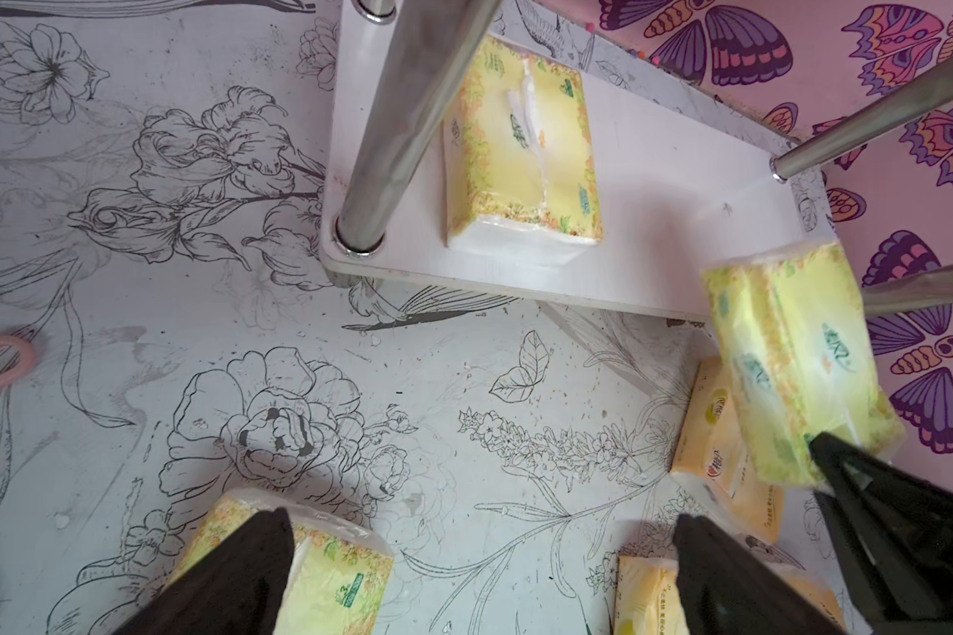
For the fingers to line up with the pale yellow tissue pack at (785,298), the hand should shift 0.164 m right.
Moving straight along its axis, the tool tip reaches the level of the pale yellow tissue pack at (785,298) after 0.138 m.
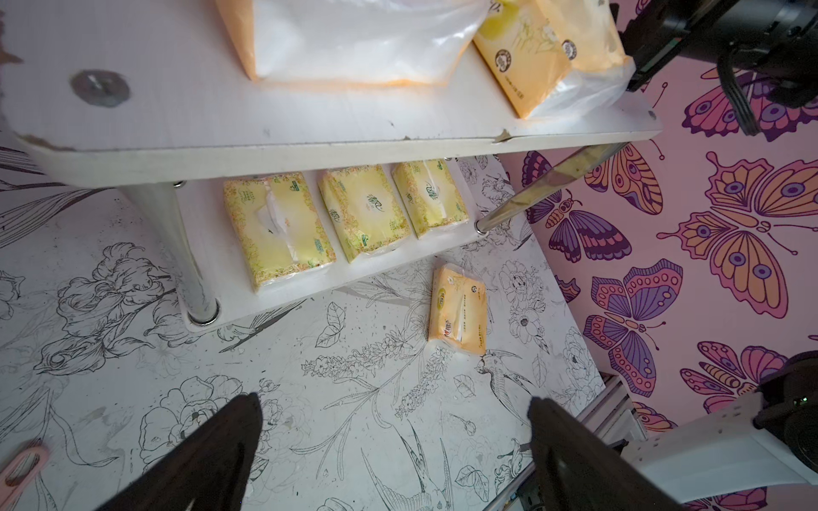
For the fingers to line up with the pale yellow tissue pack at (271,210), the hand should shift 0.144 m left.
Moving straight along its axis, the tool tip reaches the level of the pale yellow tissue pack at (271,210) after 0.253 m.
